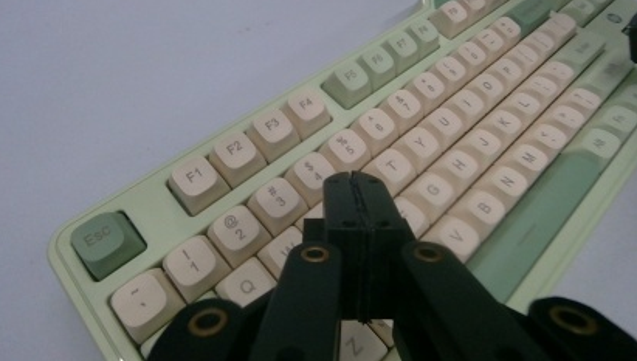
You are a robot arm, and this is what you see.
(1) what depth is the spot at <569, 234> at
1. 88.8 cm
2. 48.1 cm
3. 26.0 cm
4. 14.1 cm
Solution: 4.
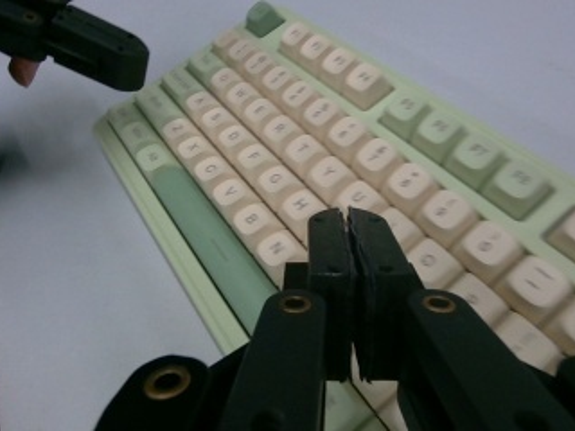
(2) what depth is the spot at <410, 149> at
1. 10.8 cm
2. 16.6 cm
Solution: 2.
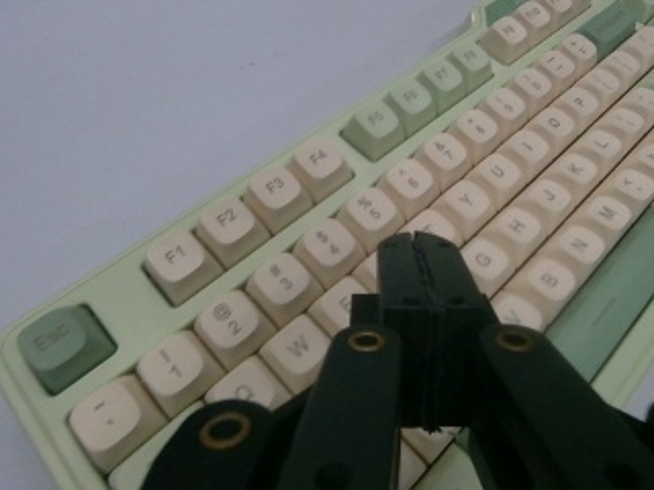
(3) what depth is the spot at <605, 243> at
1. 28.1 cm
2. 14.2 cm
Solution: 2.
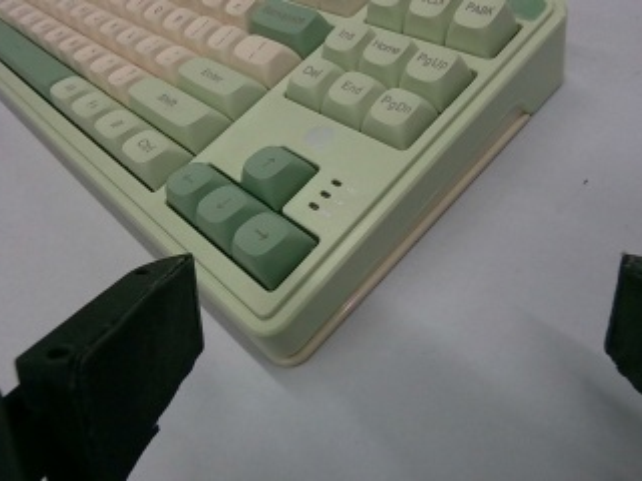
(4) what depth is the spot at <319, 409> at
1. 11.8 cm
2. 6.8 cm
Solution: 1.
